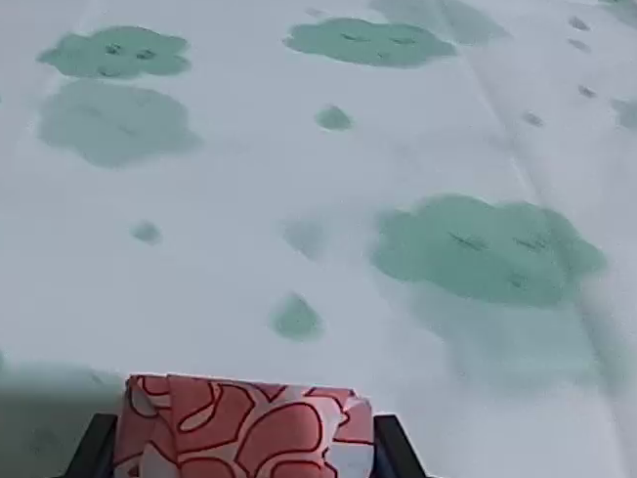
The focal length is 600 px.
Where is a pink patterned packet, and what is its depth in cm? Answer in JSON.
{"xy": [218, 464], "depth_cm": 10.0}
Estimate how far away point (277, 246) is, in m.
0.165
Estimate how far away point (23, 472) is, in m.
0.124
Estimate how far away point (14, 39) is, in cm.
25.2
